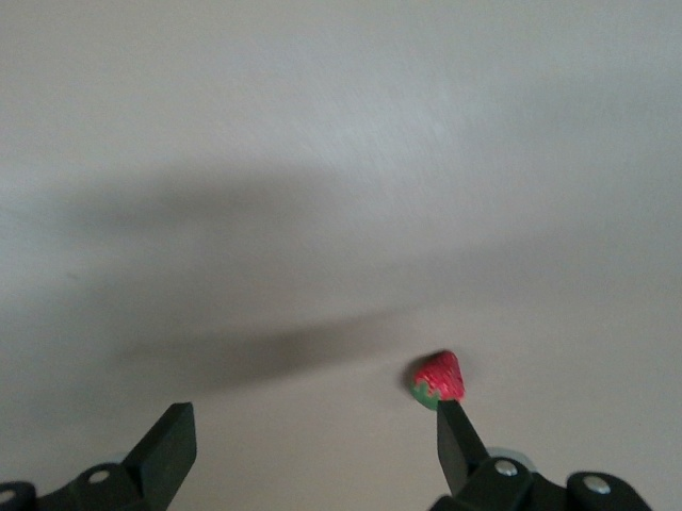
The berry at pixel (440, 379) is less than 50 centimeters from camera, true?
yes
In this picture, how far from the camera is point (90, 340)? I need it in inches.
9.3 inches
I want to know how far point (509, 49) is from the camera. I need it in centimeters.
23.2 centimeters
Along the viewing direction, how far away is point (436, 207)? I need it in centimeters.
24.6 centimeters
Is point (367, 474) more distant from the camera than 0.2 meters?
yes
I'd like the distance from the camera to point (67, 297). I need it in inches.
9.1 inches
